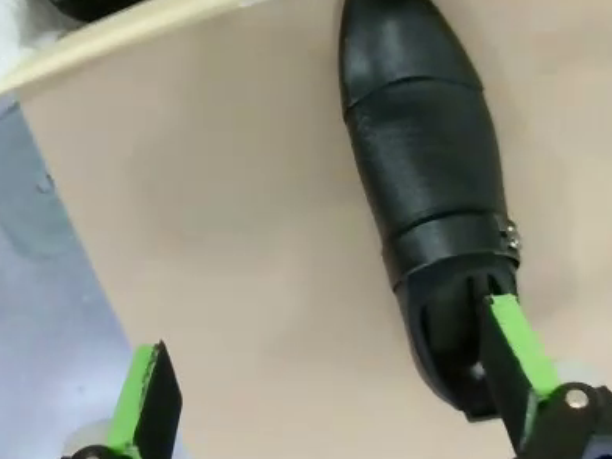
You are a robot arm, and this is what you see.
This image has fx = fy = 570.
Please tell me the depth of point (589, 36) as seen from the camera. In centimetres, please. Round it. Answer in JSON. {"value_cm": 33}
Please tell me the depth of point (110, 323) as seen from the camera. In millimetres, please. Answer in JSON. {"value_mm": 1497}
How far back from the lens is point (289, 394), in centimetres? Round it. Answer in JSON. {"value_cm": 44}
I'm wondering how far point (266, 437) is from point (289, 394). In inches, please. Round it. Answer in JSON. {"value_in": 2}
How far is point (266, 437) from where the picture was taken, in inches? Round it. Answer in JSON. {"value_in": 18}
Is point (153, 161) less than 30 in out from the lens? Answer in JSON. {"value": true}
